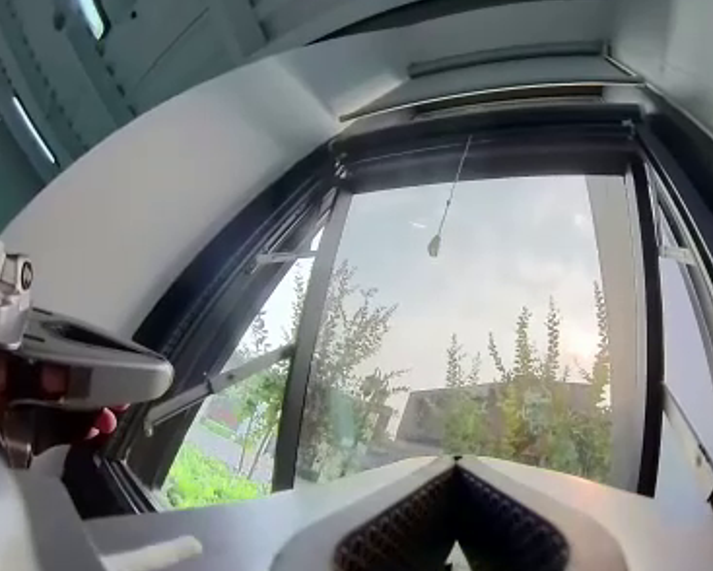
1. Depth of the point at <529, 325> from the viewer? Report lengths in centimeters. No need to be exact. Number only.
43
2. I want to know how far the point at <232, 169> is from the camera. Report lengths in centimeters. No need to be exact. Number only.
57
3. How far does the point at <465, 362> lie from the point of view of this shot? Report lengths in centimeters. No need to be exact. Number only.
47
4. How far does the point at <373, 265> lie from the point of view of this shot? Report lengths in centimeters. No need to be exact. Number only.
66
